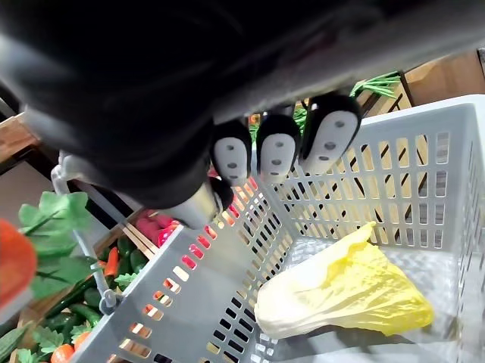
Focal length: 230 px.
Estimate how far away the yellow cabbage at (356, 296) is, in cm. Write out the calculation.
Physical span ≈ 14.4 cm
Edge pixels: (284, 337), (402, 271)
Apparent span = sqrt((402 - 284)^2 + (337 - 271)^2) = 135 px
Distance from the camera = focal length * physical span / apparent span = 230 * 14.4 / 135 = 24.5 cm
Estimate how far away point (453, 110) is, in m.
0.18
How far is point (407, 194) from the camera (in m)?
0.25
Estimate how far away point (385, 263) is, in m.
0.23
